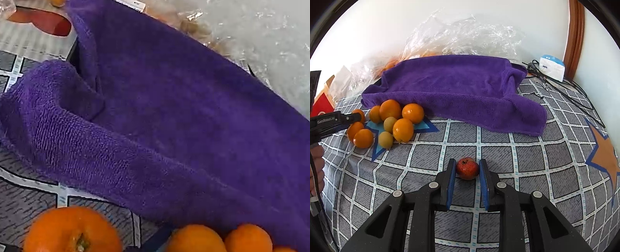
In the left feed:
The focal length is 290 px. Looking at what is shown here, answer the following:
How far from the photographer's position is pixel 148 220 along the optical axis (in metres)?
0.161

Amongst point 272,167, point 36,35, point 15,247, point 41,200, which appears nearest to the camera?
point 15,247

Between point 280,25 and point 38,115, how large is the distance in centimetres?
39.1

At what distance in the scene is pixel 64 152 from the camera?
0.452 feet

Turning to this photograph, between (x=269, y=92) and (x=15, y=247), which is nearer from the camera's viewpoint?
(x=15, y=247)

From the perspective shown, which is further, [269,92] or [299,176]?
[269,92]

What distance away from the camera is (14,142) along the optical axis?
13.6cm

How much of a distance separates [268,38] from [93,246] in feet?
1.331

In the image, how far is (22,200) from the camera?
0.422 ft

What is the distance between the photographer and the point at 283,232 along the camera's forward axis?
0.176 metres

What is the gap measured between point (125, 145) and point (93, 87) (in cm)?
7.1

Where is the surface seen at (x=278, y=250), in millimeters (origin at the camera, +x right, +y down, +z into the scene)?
(90, 78, 177)

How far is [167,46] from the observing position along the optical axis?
0.304m

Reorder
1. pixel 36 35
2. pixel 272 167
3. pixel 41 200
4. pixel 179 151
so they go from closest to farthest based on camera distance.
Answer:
pixel 41 200 < pixel 179 151 < pixel 36 35 < pixel 272 167

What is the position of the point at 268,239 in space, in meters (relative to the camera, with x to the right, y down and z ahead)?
(0.070, 0.061, 0.156)

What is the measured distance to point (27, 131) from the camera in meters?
0.139

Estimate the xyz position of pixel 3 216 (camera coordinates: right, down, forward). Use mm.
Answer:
(-68, 41, 116)

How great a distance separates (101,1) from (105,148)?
0.627 feet

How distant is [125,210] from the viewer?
157 millimetres

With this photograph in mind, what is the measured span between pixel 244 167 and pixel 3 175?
0.643ft

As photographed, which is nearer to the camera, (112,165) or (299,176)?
(112,165)

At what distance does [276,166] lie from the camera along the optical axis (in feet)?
0.949

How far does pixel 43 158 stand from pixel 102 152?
0.101 feet
